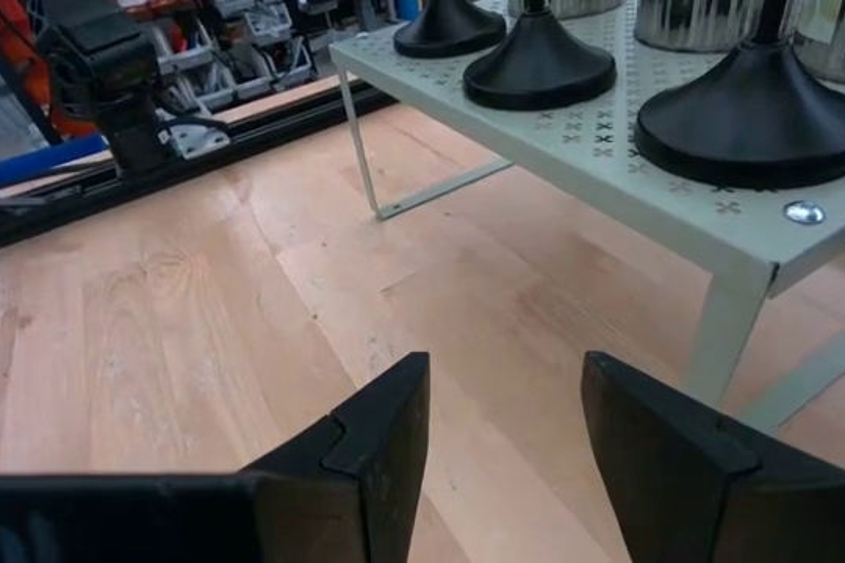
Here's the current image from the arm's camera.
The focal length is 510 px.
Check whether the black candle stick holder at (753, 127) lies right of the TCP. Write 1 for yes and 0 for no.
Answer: 1
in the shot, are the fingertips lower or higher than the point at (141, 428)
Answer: higher
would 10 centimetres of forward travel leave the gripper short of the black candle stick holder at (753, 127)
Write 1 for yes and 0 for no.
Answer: 0
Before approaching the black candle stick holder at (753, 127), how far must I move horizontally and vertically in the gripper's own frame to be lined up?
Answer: 7.2 centimetres right, 4.8 centimetres up
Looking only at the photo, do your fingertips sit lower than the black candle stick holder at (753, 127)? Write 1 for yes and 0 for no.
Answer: 1
